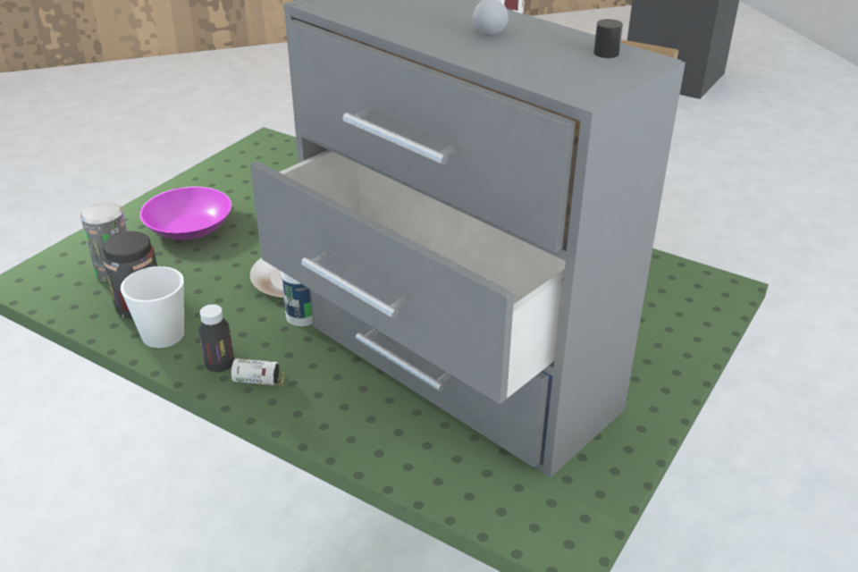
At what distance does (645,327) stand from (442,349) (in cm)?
49.1

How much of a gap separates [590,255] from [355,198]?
0.449m

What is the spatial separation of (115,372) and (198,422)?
34.55 inches

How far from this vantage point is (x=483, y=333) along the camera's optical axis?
0.980 metres

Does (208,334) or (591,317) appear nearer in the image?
(591,317)

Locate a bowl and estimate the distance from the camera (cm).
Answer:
[186, 212], 168.1 cm

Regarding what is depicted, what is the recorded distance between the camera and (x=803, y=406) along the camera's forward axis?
2.262 m

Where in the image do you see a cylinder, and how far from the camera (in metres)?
[608,38], 0.968 metres

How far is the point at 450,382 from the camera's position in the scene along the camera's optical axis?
120.5 centimetres

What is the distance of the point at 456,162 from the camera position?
101.2 cm

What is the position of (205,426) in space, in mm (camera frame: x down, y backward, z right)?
(341, -2198, -542)

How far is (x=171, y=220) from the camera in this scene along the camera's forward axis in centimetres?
166.3

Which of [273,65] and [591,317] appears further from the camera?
[273,65]

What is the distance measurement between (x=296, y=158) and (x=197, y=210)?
27.1 cm

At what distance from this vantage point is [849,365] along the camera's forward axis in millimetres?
2390

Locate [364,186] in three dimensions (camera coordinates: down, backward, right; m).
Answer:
(-0.144, -1.309, -0.093)

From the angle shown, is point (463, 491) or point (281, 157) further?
point (281, 157)

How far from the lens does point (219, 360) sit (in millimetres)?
1315

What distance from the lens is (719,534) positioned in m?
1.938
